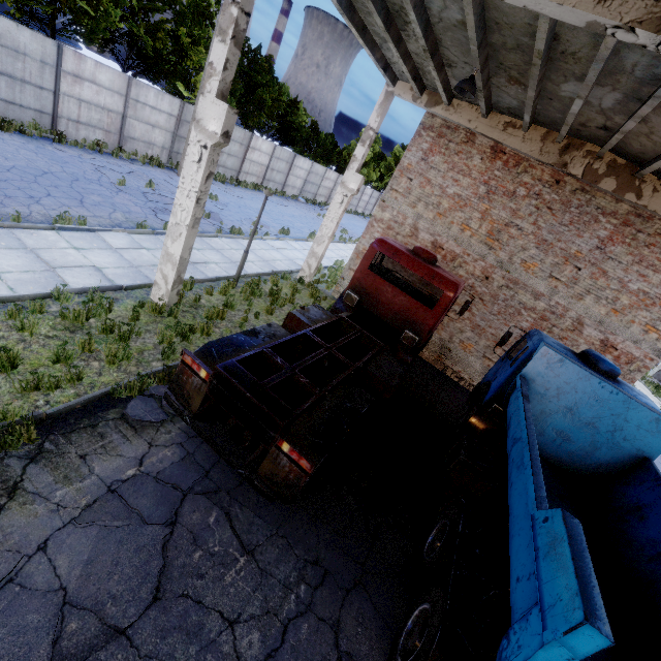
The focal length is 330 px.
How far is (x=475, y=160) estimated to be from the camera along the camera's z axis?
1129cm

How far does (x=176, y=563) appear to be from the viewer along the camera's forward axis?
4.17 meters

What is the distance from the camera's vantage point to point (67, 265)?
26.2 feet

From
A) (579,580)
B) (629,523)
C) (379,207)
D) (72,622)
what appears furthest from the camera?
(379,207)

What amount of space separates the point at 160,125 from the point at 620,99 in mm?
21056

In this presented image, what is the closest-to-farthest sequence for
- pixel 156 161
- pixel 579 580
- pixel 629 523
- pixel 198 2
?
pixel 579 580
pixel 629 523
pixel 156 161
pixel 198 2

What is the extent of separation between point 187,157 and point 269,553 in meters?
7.56

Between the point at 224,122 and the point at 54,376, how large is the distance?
5.45 metres

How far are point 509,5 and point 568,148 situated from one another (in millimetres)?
5519

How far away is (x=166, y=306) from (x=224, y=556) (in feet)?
19.7

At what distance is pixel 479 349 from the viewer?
41.0 ft

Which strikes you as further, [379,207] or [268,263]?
[268,263]

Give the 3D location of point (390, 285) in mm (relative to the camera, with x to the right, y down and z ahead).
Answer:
(1750, -1301, 9570)

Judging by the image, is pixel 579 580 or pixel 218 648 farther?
pixel 218 648

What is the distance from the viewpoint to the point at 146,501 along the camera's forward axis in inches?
180

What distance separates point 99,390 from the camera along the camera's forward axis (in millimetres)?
5531

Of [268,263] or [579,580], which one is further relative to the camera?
[268,263]

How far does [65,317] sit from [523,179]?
1320 cm

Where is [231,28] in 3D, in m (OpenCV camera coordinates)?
(-1.77, -5.43, 5.94)

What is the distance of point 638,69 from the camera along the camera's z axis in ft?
18.8

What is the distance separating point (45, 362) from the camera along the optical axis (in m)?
5.69

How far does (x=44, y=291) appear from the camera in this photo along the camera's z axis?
6836 millimetres

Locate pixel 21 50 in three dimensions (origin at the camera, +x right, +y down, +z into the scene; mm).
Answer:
(-12248, -11103, 13086)
